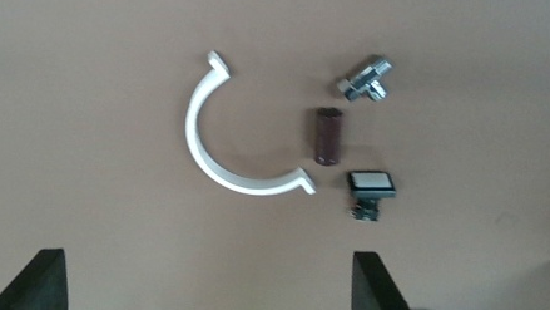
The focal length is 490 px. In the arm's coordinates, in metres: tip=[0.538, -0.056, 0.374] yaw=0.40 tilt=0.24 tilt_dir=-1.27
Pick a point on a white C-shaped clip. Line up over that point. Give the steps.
White C-shaped clip: pixel (295, 180)
Where the gripper would land: (237, 39)
Offset right in the image ~ 0.064 m
Offset up in the image ~ -0.166 m
Image right, in the arm's axes = (cos(yaw), sin(yaw)) = (cos(0.40), sin(0.40)) = (0.921, 0.389)
Image up, in the arm's axes = (-sin(yaw), cos(yaw)) = (-0.389, 0.921)
Move = offset right * image right + offset up * image up = 0.064 * (0.921, 0.389) + (-0.166) * (-0.389, 0.921) = (0.124, -0.128) m
Goal = tip + move = (0.538, -0.056) + (0.124, -0.128) = (0.662, -0.184) m
Distance to move = sqrt(0.124**2 + (-0.128)**2) = 0.178 m
Lined up to begin with (within 0.02 m)? 0.178 >= 0.02, so no
